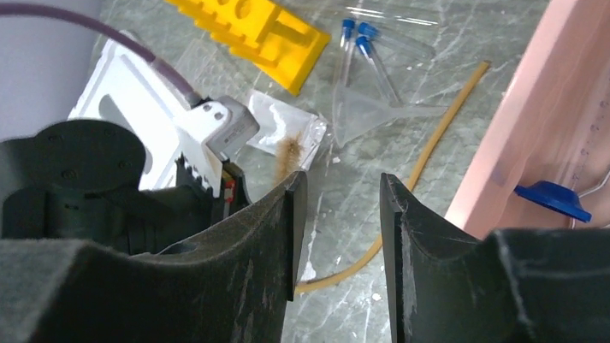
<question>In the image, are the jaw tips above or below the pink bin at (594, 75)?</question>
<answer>The jaw tips appear below the pink bin at (594, 75) in the image.</answer>
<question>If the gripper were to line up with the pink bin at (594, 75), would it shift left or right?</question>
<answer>It's right for the pink bin at (594, 75).</answer>
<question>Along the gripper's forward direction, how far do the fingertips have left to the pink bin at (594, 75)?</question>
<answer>5.4 in in the pointing direction.</answer>
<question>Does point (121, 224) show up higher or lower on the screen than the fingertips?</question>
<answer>Point (121, 224) is lower in the picture.</answer>
